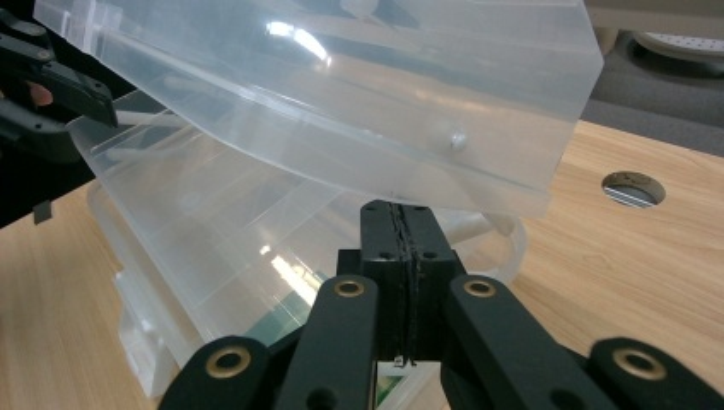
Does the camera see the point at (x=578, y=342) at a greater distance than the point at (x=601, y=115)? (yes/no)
no
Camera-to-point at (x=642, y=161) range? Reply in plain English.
The range from the camera to the point at (x=642, y=161) is 368 millimeters.
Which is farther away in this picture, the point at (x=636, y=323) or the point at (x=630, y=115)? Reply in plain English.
Depth comparison of the point at (x=636, y=323) and the point at (x=630, y=115): the farther is the point at (x=630, y=115).
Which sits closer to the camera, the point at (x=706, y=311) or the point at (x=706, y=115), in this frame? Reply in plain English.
Between the point at (x=706, y=311) and the point at (x=706, y=115), the lens is nearest to the point at (x=706, y=311).
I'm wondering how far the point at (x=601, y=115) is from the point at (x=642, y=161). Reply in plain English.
Taking depth into account, the point at (x=642, y=161) and the point at (x=601, y=115) are 1211 millimeters apart.
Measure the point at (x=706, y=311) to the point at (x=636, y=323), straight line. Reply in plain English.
The distance separating the point at (x=706, y=311) and the point at (x=636, y=323) is roughly 48 millimeters.
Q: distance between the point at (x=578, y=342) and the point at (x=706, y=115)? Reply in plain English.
The vector from the point at (x=578, y=342) to the point at (x=706, y=115) has a length of 1497 millimeters.
